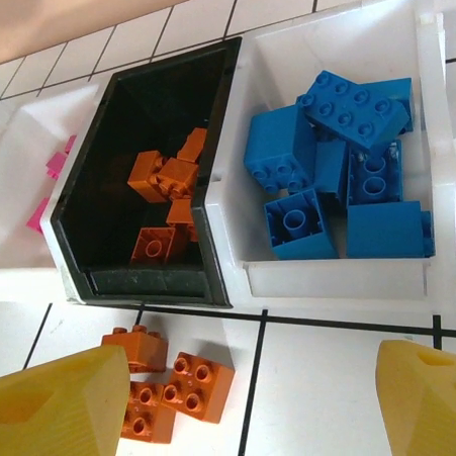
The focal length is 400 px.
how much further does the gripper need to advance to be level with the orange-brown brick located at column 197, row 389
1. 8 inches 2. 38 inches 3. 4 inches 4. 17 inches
3. 4 inches

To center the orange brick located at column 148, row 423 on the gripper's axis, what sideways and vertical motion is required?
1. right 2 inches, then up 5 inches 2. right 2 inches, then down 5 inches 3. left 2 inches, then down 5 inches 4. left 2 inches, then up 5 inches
3. left 2 inches, then down 5 inches

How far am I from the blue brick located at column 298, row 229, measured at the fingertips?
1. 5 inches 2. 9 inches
1. 5 inches

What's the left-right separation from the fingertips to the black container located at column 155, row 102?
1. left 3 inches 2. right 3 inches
1. left 3 inches

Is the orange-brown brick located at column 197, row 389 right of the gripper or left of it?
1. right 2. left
2. left

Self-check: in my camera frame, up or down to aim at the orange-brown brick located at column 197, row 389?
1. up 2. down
2. down

